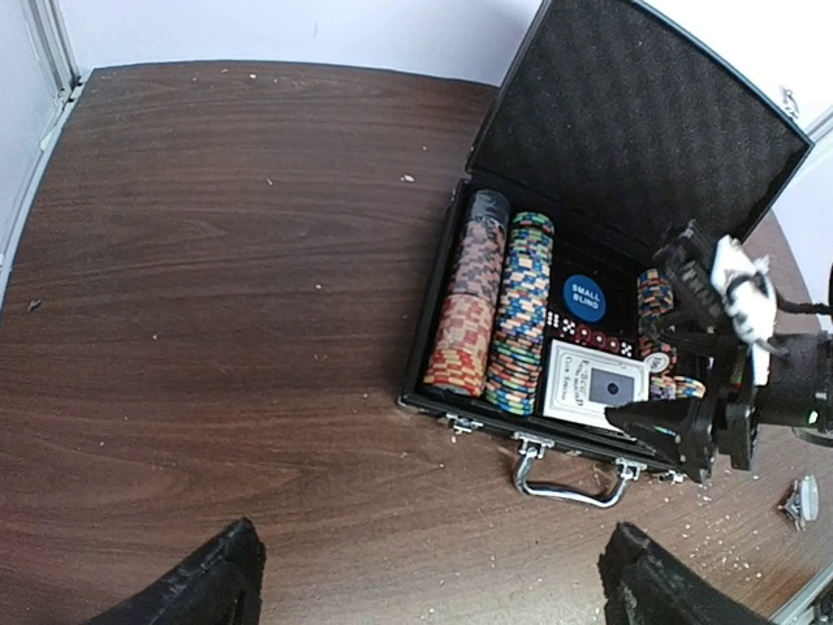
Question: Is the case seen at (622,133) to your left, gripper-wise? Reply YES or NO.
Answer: NO.

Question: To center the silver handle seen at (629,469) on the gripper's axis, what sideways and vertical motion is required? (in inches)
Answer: right 6.3 / down 5.9

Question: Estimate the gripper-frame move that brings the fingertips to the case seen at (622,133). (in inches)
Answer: right 6.6 / up 4.0 / forward 12.3

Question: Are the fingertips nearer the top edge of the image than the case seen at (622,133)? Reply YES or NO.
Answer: NO.

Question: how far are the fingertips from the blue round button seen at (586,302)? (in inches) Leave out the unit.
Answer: 13.3

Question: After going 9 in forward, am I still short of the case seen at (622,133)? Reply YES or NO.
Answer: YES.

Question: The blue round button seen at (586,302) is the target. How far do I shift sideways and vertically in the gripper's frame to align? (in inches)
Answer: right 5.6 / down 2.1

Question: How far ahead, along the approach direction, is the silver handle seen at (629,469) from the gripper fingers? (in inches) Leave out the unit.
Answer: 7.1

